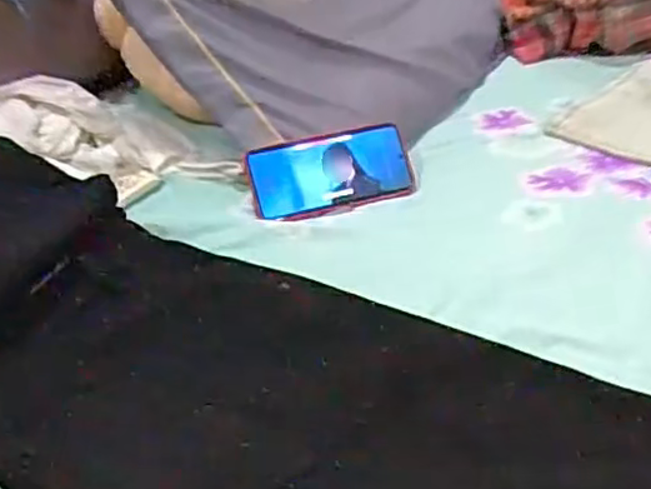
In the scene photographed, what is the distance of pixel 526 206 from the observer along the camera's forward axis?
2.316ft

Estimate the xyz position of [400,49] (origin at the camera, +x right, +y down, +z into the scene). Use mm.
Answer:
(84, -217, 848)

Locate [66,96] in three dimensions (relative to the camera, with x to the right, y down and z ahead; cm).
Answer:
(-26.9, -15.3, 80.9)

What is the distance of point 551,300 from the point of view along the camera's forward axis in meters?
0.588

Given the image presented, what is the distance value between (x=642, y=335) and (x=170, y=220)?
0.418 m

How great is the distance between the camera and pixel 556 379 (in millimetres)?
514

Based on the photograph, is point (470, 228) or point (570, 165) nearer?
point (470, 228)

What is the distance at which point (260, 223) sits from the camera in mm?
700

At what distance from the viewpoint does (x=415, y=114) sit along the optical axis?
83.1 centimetres

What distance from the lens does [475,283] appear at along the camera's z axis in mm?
602

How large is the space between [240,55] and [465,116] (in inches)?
10.33

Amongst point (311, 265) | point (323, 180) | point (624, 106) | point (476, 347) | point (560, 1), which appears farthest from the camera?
point (560, 1)

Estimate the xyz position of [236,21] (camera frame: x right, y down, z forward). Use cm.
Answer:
(-8.9, -22.5, 77.7)

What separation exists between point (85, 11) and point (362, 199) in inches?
15.15

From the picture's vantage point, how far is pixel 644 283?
0.605 m

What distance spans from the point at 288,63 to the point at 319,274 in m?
0.277

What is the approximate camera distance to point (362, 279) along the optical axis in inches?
23.43

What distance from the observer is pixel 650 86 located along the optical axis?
858 mm

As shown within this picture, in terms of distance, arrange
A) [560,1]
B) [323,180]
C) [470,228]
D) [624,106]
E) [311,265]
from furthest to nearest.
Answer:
[560,1] > [624,106] > [323,180] > [470,228] > [311,265]

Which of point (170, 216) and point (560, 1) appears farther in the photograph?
point (560, 1)

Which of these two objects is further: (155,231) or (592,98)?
(592,98)

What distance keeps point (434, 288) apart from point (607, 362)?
140 millimetres

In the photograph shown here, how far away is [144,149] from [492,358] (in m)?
0.438
